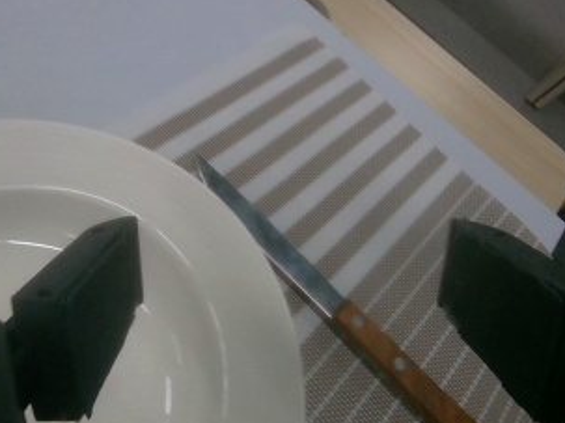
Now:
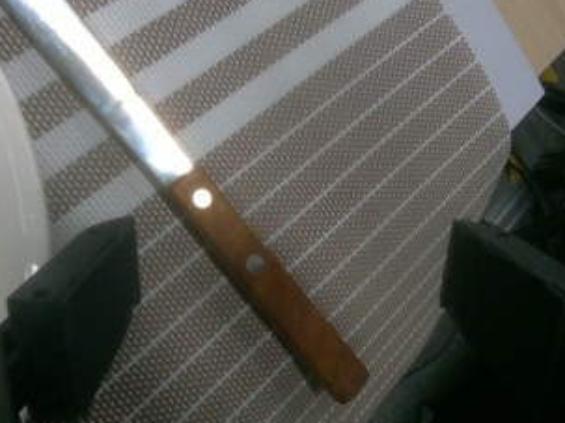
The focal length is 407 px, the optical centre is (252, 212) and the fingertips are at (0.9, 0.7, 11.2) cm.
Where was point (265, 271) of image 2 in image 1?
[408, 368]
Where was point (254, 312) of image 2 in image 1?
[403, 405]
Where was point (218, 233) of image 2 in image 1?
[371, 344]
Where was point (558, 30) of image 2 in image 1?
[559, 179]
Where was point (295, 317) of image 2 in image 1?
[436, 403]
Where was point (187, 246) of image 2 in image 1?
[348, 358]
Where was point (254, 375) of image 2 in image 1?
out of view
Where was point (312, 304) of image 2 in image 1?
[445, 393]
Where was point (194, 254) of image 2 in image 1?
[354, 363]
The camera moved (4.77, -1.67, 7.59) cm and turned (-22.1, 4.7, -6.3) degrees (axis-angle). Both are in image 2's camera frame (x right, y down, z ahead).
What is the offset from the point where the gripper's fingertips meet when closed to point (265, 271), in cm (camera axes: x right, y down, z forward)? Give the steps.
Same point in image 1: (408, 368)
Lens distortion: small
Corrected for the turn = (408, 368) rotated by (22.1, -4.7, 6.3) degrees = (353, 215)
Parallax in x = 353 − 265 = 88 px
Pixels from centre = 353 − 252 = 101 px
Depth = (focal length × move right − pixels from centre × move ahead) ÷ parallax = (407 × 4.77 − 101 × 7.59) ÷ 88 = (1941.39 − 766.59) ÷ 88 = 1174.8 ÷ 88 = 13.3 cm
Right of the camera = (x − centre x) × depth ÷ focal length = (265 − 252) × 13.3 ÷ 407 = 0.4 cm
Down from the camera = (y − centre y) × depth ÷ focal length = (271 − 212) × 13.3 ÷ 407 = 1.9 cm
Offset = (right, down, depth) − fingertips = (0.4, 1.9, 13.3) − (0.9, 0.7, 11.2) = (-0.5, 1.2, 2.1) cm
If I closed now, would that point be between the fingertips? no
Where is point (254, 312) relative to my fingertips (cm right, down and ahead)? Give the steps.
Same point in image 1: (403, 405)
Lens distortion: small
Corrected for the turn = (403, 405) rotated by (22.1, -4.7, 6.3) degrees = (342, 245)
Parallax in x = 342 − 254 = 88 px
Pixels from centre = 342 − 252 = 90 px
Depth = (focal length × move right − pixels from centre × move ahead) ÷ parallax = (407 × 4.77 − 90 × 7.59) ÷ 88 = (1941.39 − 683.1) ÷ 88 = 1258.29 ÷ 88 = 14.3 cm
Right of the camera = (x − centre x) × depth ÷ focal length = (254 − 252) × 14.3 ÷ 407 = 0.1 cm
Down from the camera = (y − centre y) × depth ÷ focal length = (312 − 212) × 14.3 ÷ 407 = 3.5 cm
Offset = (right, down, depth) − fingertips = (0.1, 3.5, 14.3) − (0.9, 0.7, 11.2) = (-0.8, 2.8, 3.1) cm
If I closed now, would that point be between the fingertips? no
